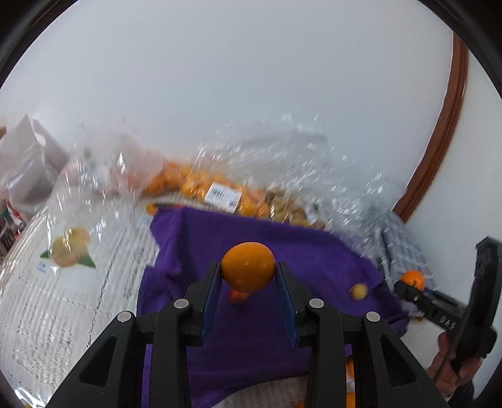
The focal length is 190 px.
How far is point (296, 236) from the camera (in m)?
0.305
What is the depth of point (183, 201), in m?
0.325
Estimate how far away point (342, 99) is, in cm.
33.6
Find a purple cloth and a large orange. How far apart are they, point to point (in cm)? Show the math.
Purple cloth: pixel (248, 349), depth ~ 15.3 cm
Large orange: pixel (248, 265), depth ~ 11.1 cm
Offset in the image plane ~ 9.6 cm
Depth offset = 15.3 - 11.1 = 4.2 cm
Distance = sqrt(offset in the image plane**2 + depth offset**2) = sqrt(9.6**2 + 4.2**2) = 10.5 cm
